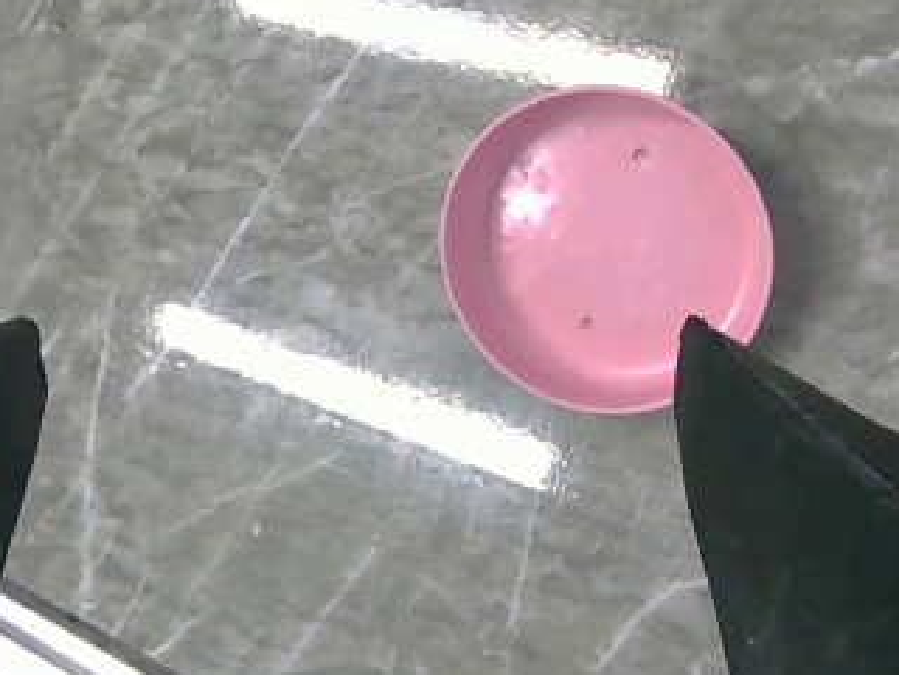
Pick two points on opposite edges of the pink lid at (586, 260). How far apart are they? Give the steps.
Physical size ≈ 11.0 cm
Endpoints: (482, 350), (725, 141)
Apparent size = √((725 − 482)² + (350 − 141)²) = 321 px
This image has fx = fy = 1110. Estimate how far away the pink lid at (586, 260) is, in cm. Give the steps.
Distance = focal length × physical size / apparent size = 1110 × 11.0 / 321 = 38.0 cm
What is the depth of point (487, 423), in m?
0.416
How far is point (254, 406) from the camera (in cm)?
46.0
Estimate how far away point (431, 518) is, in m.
0.424
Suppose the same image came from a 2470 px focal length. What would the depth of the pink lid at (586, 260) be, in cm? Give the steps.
Distance = focal length × physical size / apparent size = 2470 × 11.0 / 321 = 84.6 cm
